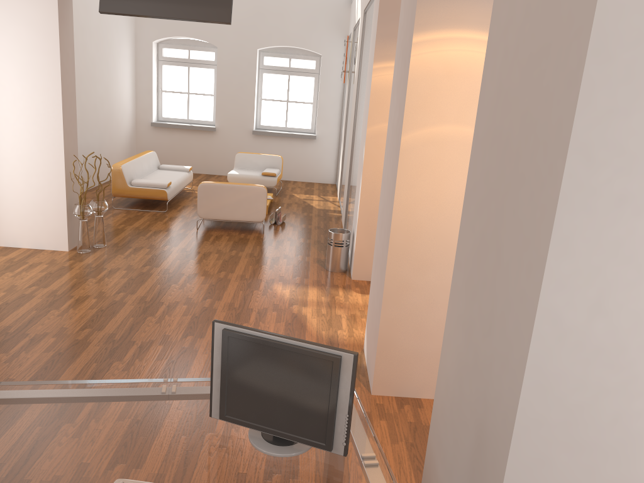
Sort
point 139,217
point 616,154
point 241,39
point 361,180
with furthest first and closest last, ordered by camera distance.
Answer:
point 241,39
point 139,217
point 361,180
point 616,154

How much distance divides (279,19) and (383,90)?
256 inches

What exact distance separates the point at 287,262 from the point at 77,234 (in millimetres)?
2434

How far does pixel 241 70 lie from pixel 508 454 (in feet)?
36.2

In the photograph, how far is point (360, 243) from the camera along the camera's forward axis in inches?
233

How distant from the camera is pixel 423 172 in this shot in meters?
3.37

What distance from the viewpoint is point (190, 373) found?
3849 mm

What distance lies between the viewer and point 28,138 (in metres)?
5.87

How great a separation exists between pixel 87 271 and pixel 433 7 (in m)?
4.23

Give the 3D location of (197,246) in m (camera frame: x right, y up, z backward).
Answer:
(-1.52, -0.06, -6.78)

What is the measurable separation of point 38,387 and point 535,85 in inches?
81.4

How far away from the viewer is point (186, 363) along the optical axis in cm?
399

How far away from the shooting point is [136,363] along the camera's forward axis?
12.9 ft

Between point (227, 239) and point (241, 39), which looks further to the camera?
point (241, 39)

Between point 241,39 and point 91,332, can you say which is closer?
point 91,332

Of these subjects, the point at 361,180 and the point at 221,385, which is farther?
the point at 361,180

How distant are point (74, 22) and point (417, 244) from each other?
24.2 feet

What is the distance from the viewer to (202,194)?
7.33m

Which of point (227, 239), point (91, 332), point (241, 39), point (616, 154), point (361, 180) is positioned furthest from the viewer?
point (241, 39)

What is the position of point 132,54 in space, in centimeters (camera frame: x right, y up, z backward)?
(-378, 373, -1112)

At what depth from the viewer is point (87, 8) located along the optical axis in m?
8.87

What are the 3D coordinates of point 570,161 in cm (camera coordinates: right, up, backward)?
(50, 16, -113)

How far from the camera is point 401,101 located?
11.2 ft
